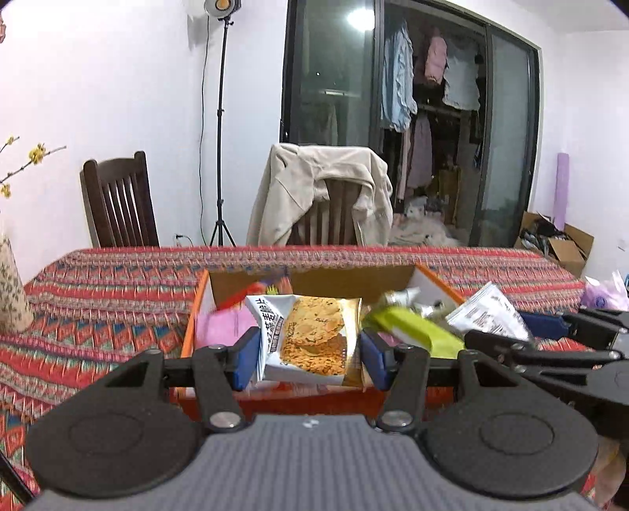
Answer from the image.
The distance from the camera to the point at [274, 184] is 113 centimetres.
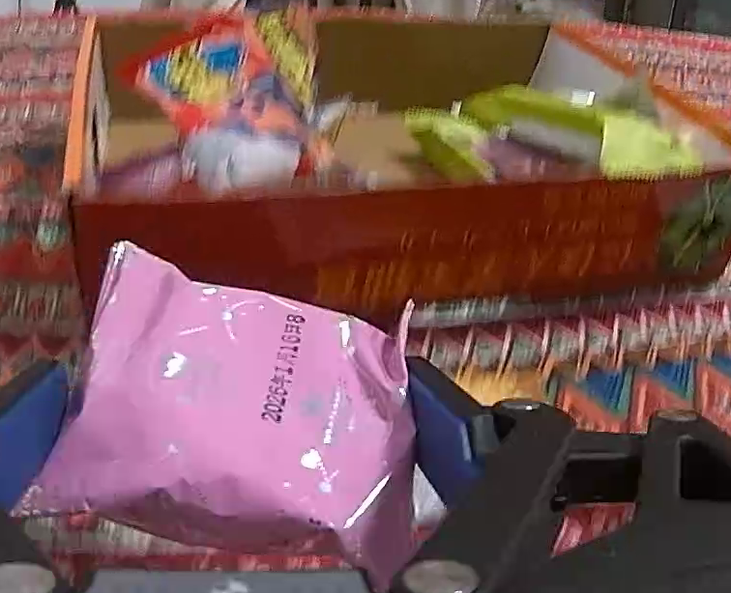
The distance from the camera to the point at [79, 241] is 24 centimetres.
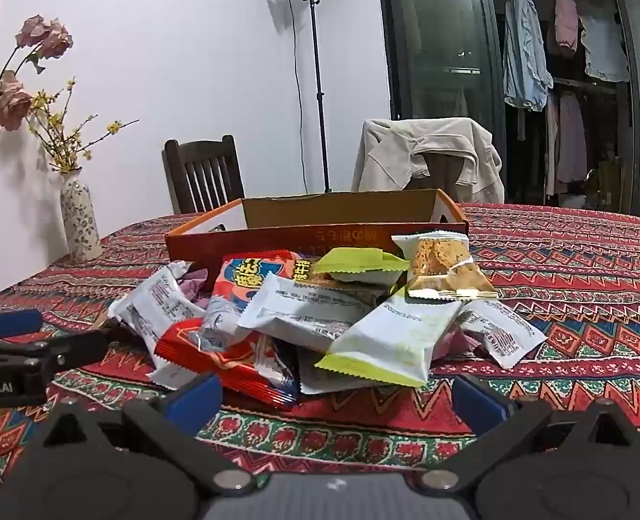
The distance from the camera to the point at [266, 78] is 161 centimetres.
